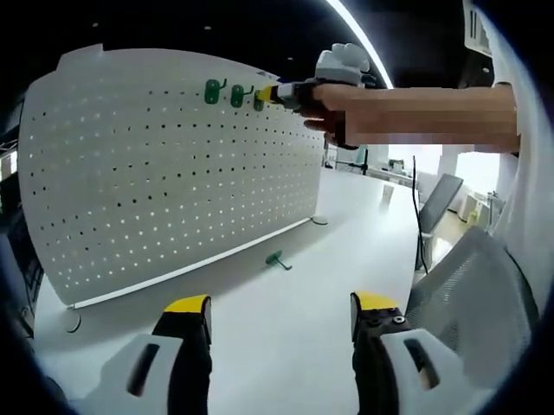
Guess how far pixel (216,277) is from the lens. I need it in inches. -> 12.0
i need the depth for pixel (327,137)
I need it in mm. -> 268
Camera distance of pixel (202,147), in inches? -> 10.4
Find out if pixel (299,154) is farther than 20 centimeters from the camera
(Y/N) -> Y
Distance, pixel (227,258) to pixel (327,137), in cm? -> 30.1
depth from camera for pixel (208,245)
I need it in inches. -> 13.0
